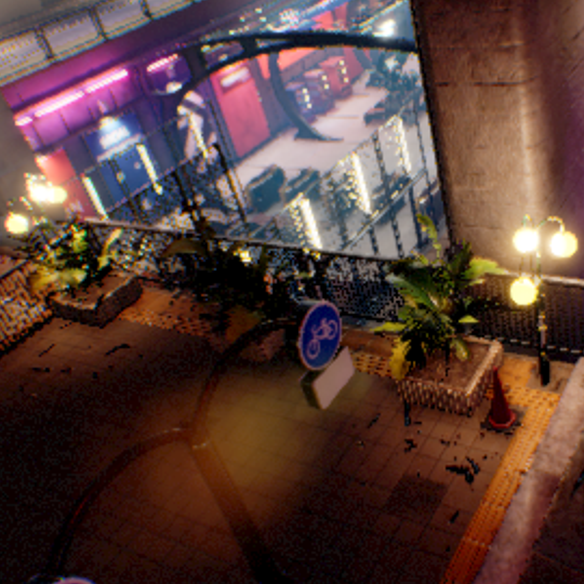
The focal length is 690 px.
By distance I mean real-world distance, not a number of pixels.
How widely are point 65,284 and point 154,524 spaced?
536cm

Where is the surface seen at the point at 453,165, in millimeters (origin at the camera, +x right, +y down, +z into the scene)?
(2134, -1638, 8870)

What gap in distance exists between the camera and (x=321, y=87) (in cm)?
3787

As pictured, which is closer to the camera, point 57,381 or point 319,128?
point 57,381

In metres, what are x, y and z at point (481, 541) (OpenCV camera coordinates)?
(1.96, 2.59, 6.79)

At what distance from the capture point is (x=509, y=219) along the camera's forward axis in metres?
8.80

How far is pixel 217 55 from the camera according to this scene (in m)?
33.2

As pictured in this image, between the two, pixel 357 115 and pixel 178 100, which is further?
pixel 357 115

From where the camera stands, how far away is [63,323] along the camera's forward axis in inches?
518

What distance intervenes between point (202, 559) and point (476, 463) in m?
3.22

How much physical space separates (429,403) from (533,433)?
1367 millimetres

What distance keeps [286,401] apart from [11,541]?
143 inches

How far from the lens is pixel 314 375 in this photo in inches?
221

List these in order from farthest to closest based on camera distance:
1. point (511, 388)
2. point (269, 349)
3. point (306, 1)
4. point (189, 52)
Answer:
1. point (306, 1)
2. point (189, 52)
3. point (269, 349)
4. point (511, 388)

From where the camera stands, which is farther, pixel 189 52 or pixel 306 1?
pixel 306 1

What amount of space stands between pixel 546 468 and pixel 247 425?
13.2ft

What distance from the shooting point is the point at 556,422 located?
25.3 ft

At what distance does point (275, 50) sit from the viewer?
24.4 meters

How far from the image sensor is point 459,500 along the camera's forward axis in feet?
24.0

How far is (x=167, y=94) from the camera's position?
29052 mm

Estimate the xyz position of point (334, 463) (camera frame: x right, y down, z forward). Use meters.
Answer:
(0.55, 2.10, 8.35)

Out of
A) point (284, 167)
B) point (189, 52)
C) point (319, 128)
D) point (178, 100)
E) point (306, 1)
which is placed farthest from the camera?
point (319, 128)

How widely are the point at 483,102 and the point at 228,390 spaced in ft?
17.3
